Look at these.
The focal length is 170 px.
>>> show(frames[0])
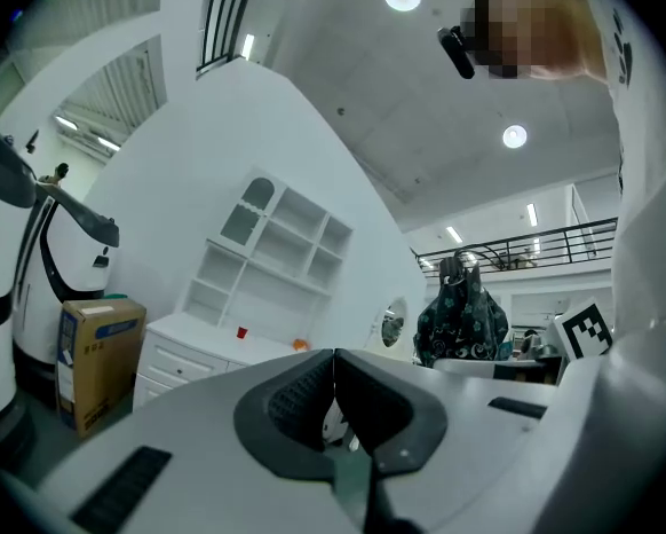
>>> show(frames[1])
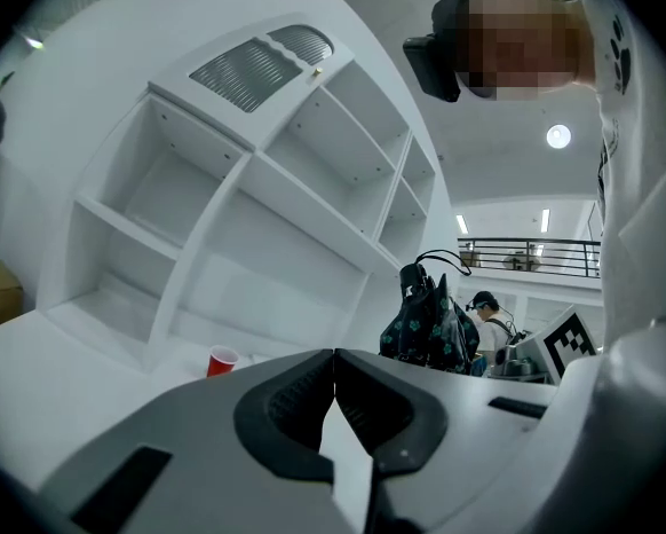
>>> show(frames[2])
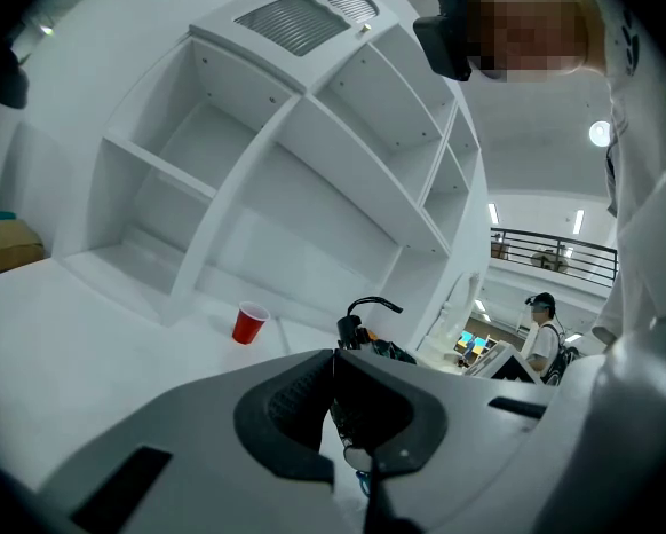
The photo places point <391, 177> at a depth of 0.41 m.
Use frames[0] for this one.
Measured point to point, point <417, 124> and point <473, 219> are 3.65 m apart.
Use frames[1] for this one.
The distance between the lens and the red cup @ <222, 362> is 0.33 m.
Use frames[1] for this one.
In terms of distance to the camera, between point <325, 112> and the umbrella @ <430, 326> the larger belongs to point <325, 112>.
